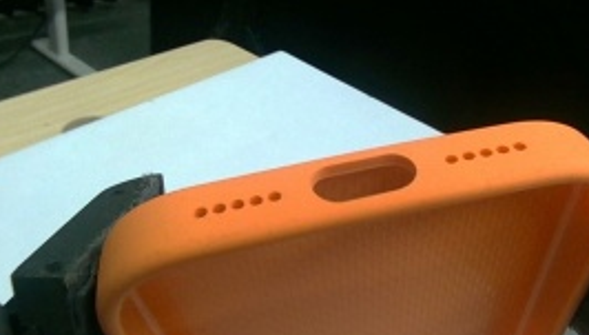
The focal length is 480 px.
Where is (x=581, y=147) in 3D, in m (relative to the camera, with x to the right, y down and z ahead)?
(0.040, -0.003, 0.066)

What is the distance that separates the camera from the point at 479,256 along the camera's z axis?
3.11 inches

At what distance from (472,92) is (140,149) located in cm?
73.5

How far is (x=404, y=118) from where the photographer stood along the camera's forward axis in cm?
50.1

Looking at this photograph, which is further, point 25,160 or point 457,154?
point 25,160

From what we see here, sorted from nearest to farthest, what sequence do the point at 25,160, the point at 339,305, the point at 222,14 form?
the point at 339,305
the point at 25,160
the point at 222,14

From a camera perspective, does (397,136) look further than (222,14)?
No

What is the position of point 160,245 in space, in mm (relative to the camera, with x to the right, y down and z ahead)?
(-17, 10, 63)

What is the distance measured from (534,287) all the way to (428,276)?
0.88 inches

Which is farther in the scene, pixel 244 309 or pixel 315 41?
pixel 315 41

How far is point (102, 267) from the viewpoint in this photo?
0.220 feet

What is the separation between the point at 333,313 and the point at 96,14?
2.313 m

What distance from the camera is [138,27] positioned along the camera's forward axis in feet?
6.894

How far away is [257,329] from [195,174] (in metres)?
0.295

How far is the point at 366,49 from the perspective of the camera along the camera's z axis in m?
1.112

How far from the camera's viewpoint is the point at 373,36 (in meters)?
1.086

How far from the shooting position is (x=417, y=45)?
100.1 centimetres

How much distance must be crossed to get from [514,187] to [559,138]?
0.011 meters

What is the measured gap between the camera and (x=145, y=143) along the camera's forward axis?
1.273ft

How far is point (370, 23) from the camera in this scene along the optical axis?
108.5 centimetres

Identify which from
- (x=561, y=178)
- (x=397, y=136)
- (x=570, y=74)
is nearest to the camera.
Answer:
(x=561, y=178)

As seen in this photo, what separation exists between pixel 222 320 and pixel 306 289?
0.051 ft

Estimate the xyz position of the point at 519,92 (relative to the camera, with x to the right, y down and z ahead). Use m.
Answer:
(0.410, -0.137, 0.860)
